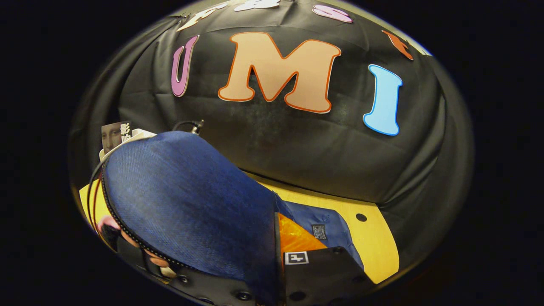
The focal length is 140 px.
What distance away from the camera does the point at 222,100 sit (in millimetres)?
406

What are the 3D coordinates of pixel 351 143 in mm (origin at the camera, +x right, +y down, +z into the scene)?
(258, -51, 393)

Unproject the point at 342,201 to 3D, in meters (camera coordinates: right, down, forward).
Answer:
(0.285, 0.208, 0.479)

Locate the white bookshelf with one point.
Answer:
(142, 135)

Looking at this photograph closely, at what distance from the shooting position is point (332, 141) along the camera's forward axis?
40.3 cm

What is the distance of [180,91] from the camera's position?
1.350 ft

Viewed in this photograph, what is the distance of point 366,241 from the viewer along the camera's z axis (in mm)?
262

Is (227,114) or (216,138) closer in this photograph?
(227,114)

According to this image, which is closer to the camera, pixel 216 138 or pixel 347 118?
pixel 347 118

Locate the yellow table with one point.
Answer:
(374, 246)

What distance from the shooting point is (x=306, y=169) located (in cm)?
45.8

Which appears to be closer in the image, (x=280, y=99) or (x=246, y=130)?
(x=280, y=99)

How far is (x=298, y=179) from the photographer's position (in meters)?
0.484

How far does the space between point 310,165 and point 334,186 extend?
14.4 centimetres

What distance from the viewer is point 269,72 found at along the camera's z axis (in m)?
0.330

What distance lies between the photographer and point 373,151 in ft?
1.262

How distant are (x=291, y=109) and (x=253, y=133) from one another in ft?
0.499

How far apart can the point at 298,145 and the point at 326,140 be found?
0.093m

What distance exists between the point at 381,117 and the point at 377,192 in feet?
1.139
